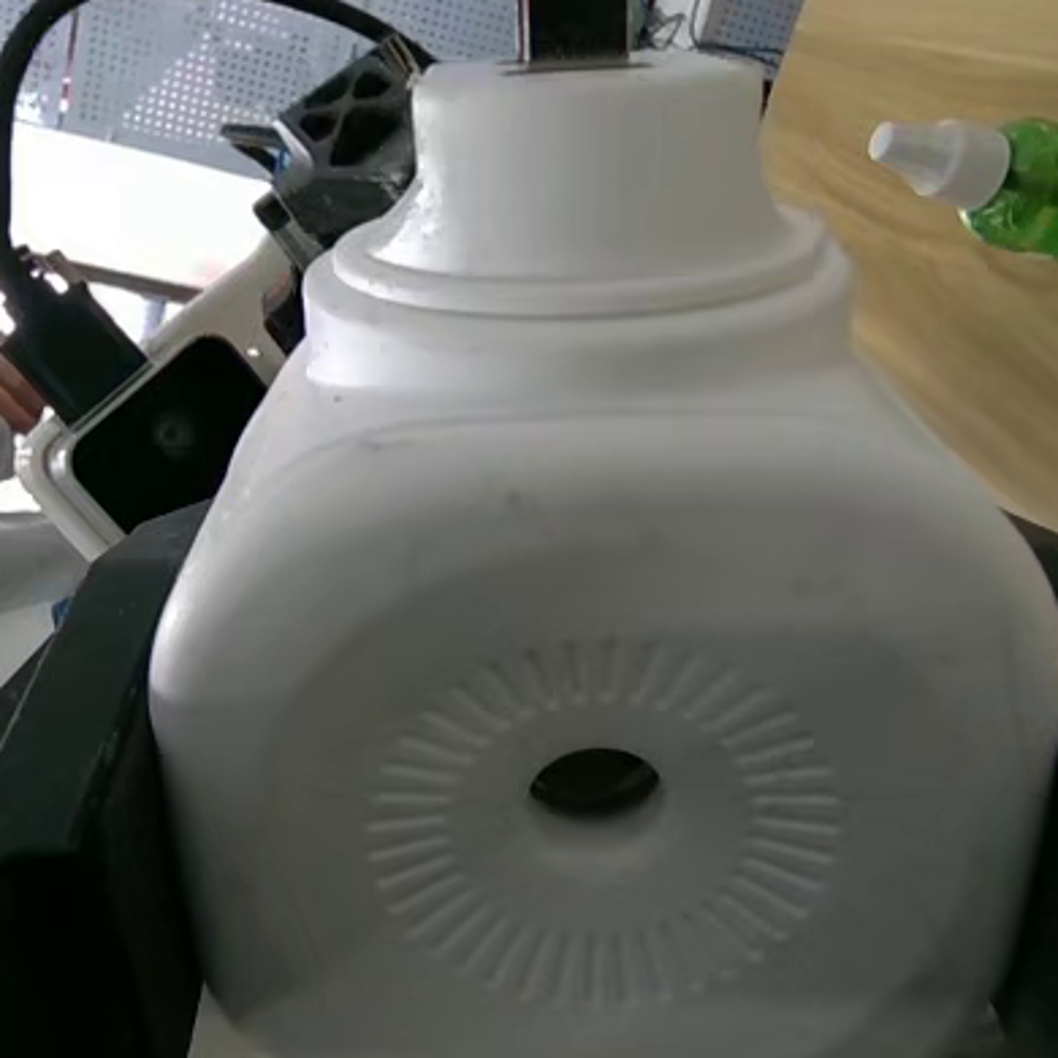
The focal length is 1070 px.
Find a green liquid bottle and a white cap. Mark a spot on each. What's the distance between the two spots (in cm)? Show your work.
Green liquid bottle: at (1029, 183), depth ~ 35.2 cm
White cap: at (950, 161), depth ~ 35.0 cm
Offset in the image plane ~ 2.8 cm
Depth offset = 35.2 - 35.0 = 0.2 cm
Total distance = sqrt(offset in the image plane**2 + depth offset**2) = sqrt(2.8**2 + 0.2**2) = 2.8 cm
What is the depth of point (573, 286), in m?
0.063
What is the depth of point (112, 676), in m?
0.067
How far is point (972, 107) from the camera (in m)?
0.441
